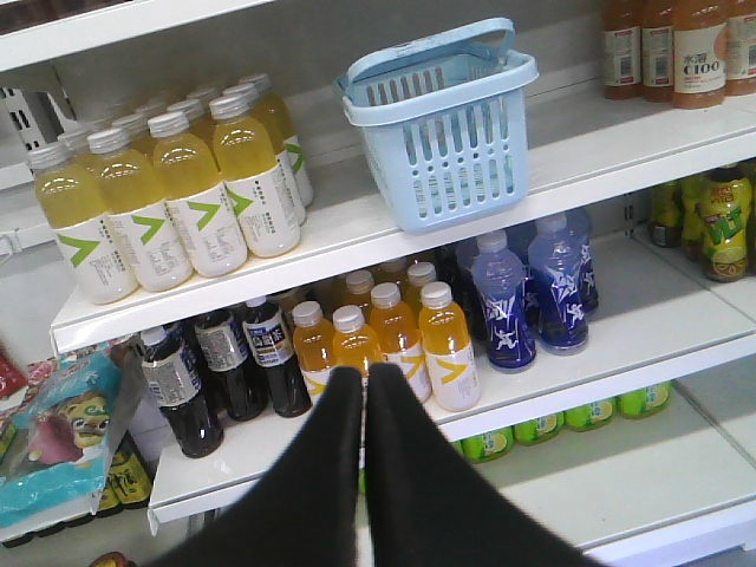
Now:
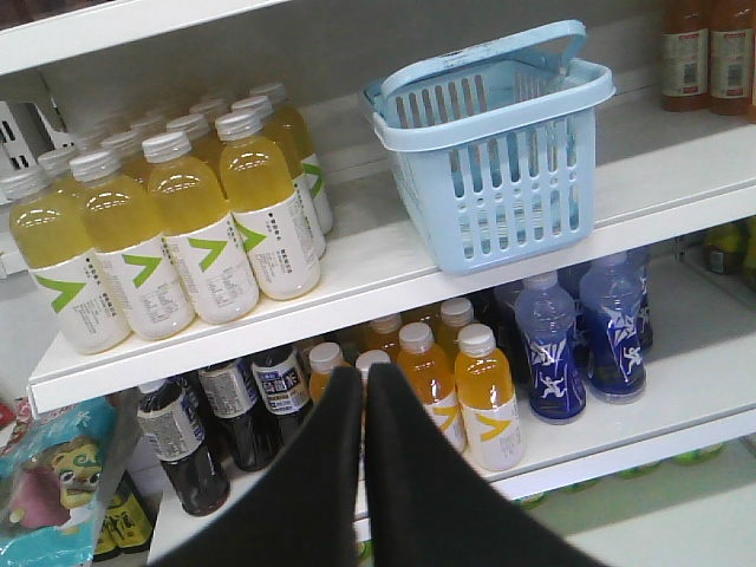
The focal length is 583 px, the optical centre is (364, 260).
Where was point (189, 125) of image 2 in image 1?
[187, 108]
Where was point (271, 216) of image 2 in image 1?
[257, 184]
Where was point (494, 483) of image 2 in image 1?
[454, 422]
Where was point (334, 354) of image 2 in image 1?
[315, 310]
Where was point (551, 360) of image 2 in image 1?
[503, 315]
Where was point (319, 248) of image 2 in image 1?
[299, 215]
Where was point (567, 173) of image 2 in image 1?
[502, 144]
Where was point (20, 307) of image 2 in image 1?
[33, 279]
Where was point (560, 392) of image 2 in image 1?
[512, 344]
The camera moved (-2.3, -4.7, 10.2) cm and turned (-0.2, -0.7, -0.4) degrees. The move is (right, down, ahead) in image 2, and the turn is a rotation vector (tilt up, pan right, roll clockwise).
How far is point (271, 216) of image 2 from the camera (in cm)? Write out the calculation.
Same point in image 1: (257, 184)
Lens distortion: small
Without the rotation = (257, 184) rotated by (0.2, 0.7, 0.4) degrees = (265, 181)
Disparity in y = 181 − 216 = -35 px
Pixels from centre = 181 − 260 = -79 px
Depth = (focal length × move down − pixels from centre × move ahead) / disparity = (583 × (-4.7) − (-79) × 10.2) / (-35) = (-2740.1 − (-805.8)) / (-35) = -1934.3 / (-35) = 55.3 cm
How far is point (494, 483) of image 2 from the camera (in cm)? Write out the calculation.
Same point in image 1: (454, 422)
Lens distortion: small
Without the rotation = (454, 422) rotated by (0.2, 0.7, 0.4) degrees = (460, 421)
Disparity in y = 421 − 483 = -62 px
Pixels from centre = 421 − 260 = 161 px
Depth = (focal length × move down − pixels from centre × move ahead) / disparity = (583 × (-4.7) − 161 × 10.2) / (-62) = (-2740.1 − 1642.2) / (-62) = -4382.3 / (-62) = 70.7 cm
